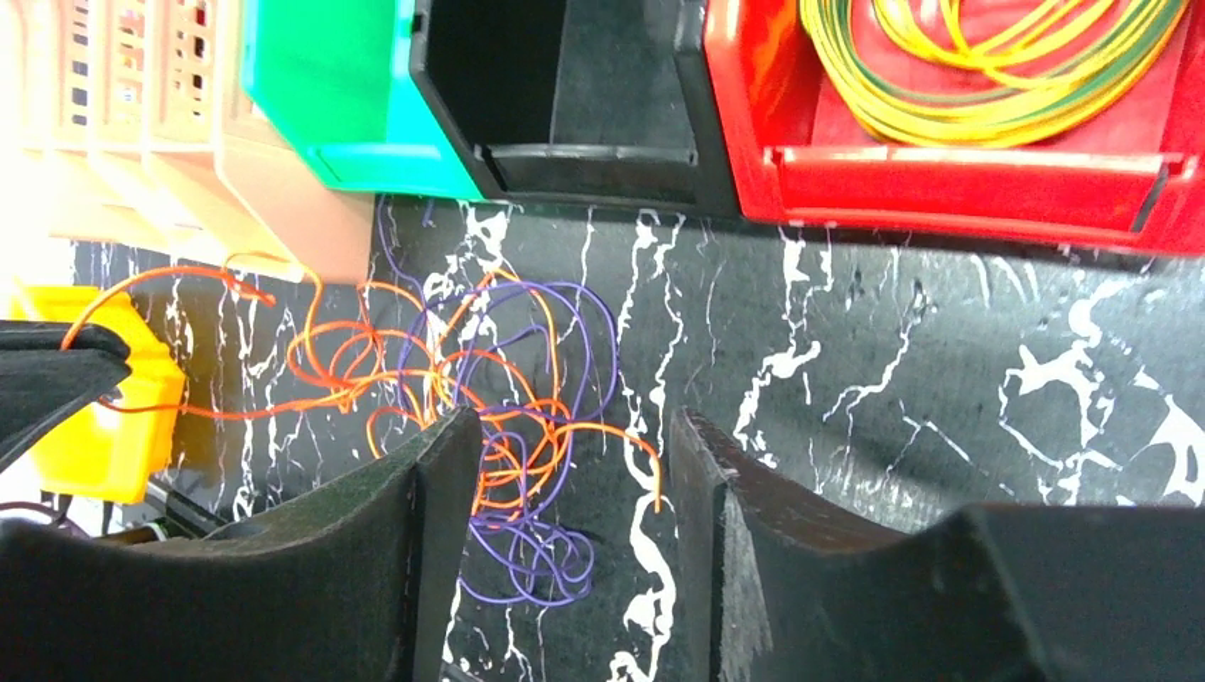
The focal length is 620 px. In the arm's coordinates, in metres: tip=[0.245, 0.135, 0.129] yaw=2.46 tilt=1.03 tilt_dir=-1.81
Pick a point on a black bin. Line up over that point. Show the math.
Black bin: at (563, 81)
Where the gripper would land: (746, 394)
Gap right in the picture ≈ -0.082 m
Gap up in the picture ≈ 0.141 m
Picture right, in the arm's axes = (cos(yaw), sin(yaw)) = (cos(2.46), sin(2.46)) = (-0.777, 0.630)
Picture up, in the arm's axes = (-sin(yaw), cos(yaw)) = (-0.630, -0.777)
Move = gap right × picture right + gap up × picture up = -0.082 × (-0.777, 0.630) + 0.141 × (-0.630, -0.777) = (-0.025, -0.161) m
Target = tip + move = (0.245, 0.135) + (-0.025, -0.161) = (0.220, -0.026) m
Distance to move = √((-0.025)² + (-0.161)²) = 0.163 m
Lined up before the move (within 0.02 m)? 0.163 ≥ 0.02, so no
